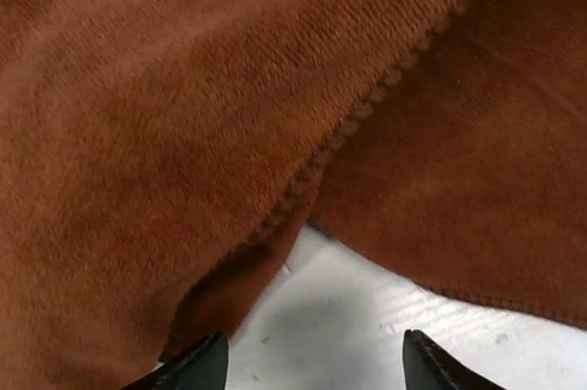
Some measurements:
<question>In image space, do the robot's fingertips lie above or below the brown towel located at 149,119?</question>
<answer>below</answer>
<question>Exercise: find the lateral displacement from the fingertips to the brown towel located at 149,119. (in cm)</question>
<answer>3.3cm to the left</answer>
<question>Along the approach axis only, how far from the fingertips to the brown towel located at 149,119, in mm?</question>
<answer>approx. 9mm</answer>
